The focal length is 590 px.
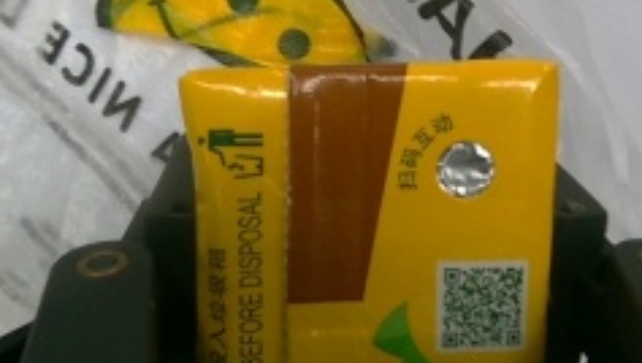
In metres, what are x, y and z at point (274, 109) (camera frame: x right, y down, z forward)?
(-0.005, -0.009, 0.070)

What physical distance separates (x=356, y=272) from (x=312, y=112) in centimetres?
2.0

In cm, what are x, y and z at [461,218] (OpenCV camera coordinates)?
(1.7, 0.4, 7.2)

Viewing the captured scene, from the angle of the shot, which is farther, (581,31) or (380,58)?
(380,58)

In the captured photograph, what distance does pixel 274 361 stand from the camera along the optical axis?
7.6 centimetres

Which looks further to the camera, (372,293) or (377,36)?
(377,36)

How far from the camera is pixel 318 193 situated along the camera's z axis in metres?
0.072

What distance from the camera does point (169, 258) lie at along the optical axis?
0.263ft

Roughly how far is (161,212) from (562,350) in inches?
2.31

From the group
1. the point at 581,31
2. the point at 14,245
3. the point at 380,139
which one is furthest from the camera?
the point at 14,245

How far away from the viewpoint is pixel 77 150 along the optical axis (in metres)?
0.214

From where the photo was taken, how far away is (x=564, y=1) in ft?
0.584

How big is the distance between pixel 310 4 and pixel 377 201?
0.161m

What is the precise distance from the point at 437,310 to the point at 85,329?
41 mm

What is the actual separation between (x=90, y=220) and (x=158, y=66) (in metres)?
0.061

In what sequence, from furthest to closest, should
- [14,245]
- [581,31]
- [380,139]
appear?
[14,245] → [581,31] → [380,139]

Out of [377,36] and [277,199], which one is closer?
[277,199]

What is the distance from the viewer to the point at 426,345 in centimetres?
7.5

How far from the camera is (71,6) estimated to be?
0.717 ft

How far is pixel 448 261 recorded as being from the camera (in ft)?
0.240

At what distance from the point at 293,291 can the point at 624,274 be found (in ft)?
0.131

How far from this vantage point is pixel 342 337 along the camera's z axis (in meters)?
0.075

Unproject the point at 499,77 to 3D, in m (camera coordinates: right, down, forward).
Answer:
(0.021, -0.012, 0.069)
